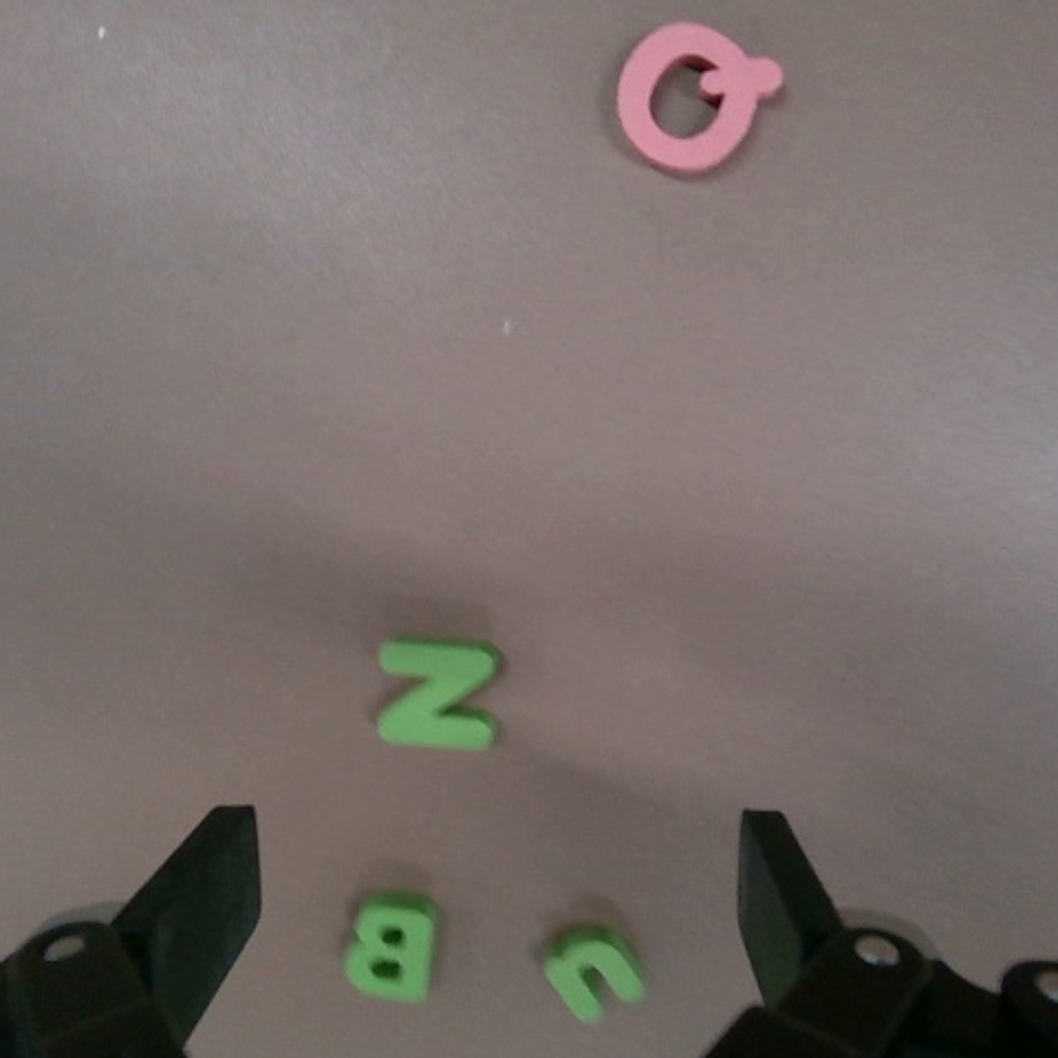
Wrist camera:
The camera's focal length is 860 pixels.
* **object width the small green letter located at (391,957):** 0.023 meters
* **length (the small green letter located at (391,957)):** 0.034 meters
